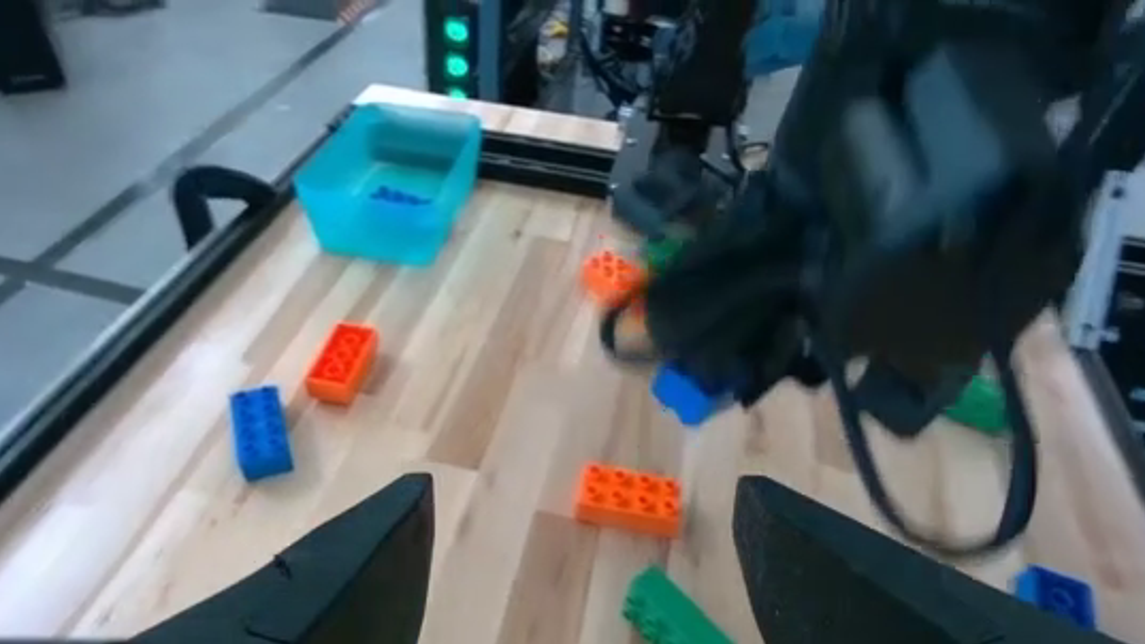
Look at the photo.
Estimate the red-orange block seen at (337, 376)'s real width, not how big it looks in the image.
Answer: 36mm wide.
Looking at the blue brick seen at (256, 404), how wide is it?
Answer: Just about 32mm.
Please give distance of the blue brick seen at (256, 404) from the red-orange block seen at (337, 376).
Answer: 56mm
